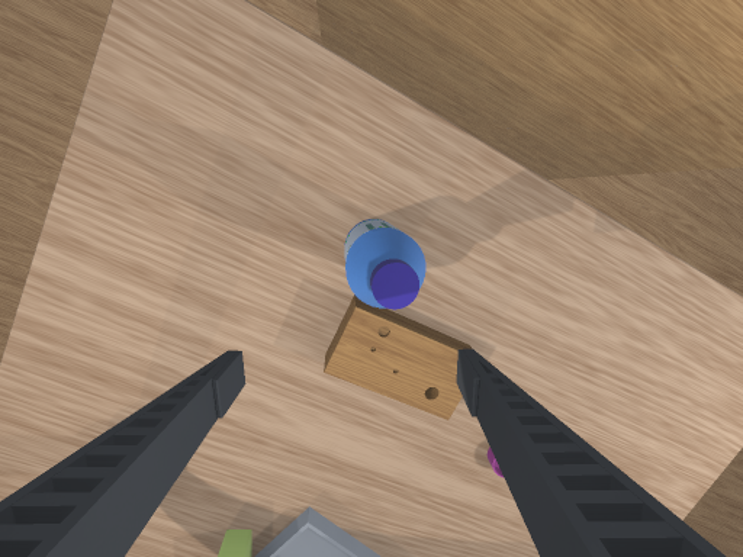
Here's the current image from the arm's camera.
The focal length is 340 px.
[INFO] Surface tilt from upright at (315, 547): 90 degrees
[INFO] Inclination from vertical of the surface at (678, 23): 0 degrees
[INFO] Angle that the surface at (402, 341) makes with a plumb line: 90 degrees
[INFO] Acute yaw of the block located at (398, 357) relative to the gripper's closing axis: 26 degrees
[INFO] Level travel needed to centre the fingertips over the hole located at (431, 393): 0.16 m
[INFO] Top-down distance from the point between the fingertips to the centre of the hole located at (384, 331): 0.07 m
